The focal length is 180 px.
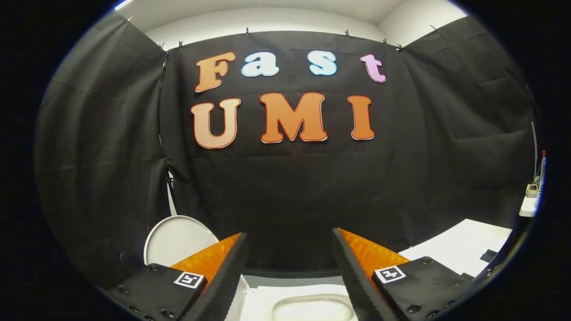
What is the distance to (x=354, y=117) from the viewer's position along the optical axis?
982 mm

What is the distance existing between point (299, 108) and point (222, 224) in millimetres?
962

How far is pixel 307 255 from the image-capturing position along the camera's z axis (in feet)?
3.494

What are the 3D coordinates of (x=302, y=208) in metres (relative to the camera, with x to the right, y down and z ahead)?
(0.100, 0.329, 1.024)

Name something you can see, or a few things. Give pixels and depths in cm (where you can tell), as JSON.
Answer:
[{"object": "white toilet seat", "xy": [262, 313]}, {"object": "black cloth wall", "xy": [289, 188], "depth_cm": 101.2}, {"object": "white round lid", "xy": [175, 240]}]

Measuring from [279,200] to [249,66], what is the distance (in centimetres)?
95.5

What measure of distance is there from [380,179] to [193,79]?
4.671ft

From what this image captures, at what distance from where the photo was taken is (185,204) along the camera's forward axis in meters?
1.035

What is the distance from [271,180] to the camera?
1.008 m

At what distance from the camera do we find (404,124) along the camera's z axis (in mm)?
996

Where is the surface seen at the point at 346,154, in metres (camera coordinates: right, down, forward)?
(0.359, -0.039, 0.999)

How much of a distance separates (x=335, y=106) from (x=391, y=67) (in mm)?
654

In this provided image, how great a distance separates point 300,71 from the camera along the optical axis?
0.950 m

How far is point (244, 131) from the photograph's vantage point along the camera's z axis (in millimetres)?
978

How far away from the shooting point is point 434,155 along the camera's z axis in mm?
997
